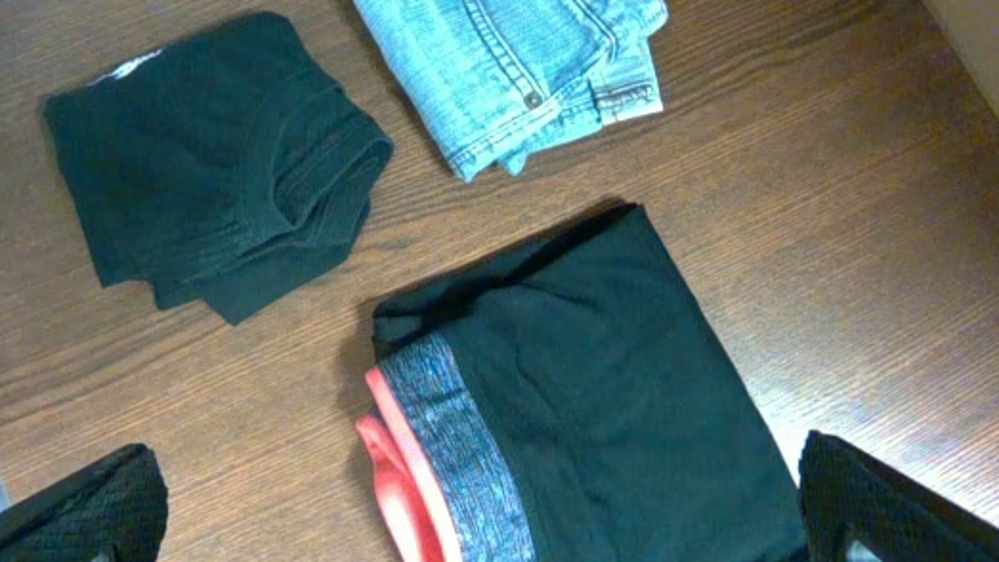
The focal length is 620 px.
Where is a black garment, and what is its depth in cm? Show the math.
Pixel: (222, 150)
Edges: (85, 232), (368, 116)
Apparent size = √((368 - 85)² + (232 - 116)²) = 306 px
Physical size ≈ 16.5 cm
Depth = focal length × physical size / apparent size = 620 × 16.5 / 306 = 33.4 cm
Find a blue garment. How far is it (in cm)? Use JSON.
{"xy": [510, 4], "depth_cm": 35.1}
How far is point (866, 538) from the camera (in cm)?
7.6
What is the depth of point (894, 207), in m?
0.381
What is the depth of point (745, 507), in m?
0.327
